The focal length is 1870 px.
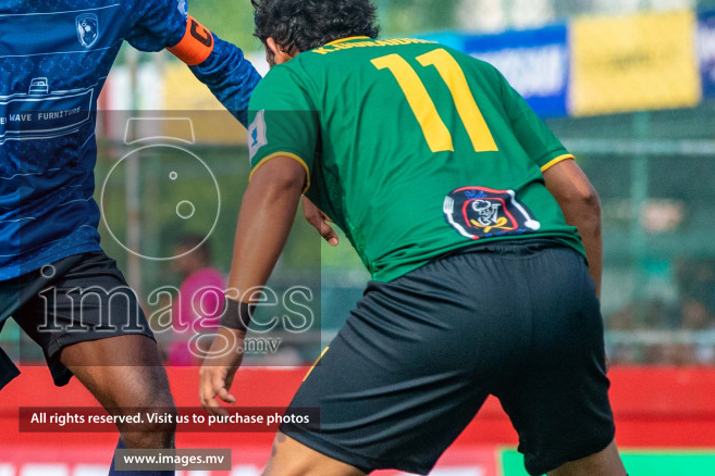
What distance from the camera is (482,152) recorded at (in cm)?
426

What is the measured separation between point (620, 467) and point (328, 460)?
0.76 m

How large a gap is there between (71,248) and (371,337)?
3.87 ft

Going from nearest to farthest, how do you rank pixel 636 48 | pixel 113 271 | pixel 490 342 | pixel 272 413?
1. pixel 490 342
2. pixel 113 271
3. pixel 272 413
4. pixel 636 48

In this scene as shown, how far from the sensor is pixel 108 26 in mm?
5081

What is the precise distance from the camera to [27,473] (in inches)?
432

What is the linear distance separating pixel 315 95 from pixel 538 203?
0.56 metres

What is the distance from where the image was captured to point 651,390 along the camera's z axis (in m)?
12.7

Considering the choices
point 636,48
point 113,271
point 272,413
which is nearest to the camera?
point 113,271

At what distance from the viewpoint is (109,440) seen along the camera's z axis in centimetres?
1118

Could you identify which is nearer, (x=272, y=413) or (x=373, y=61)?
(x=373, y=61)

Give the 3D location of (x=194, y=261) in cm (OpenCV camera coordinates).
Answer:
(-116, 16, 1322)

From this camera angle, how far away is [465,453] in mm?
11324

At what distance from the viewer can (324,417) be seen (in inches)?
162

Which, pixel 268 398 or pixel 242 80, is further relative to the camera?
pixel 268 398

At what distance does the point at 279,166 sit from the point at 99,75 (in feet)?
3.63

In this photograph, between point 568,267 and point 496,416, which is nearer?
point 568,267

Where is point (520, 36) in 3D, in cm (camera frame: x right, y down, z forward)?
(219, -273, 2578)

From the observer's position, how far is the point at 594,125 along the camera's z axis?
25.8 metres

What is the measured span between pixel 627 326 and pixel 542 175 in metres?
12.7

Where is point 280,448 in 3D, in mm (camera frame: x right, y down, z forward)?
(-173, 473, 4195)

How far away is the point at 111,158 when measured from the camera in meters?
12.6

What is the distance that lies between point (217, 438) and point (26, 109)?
21.6 ft
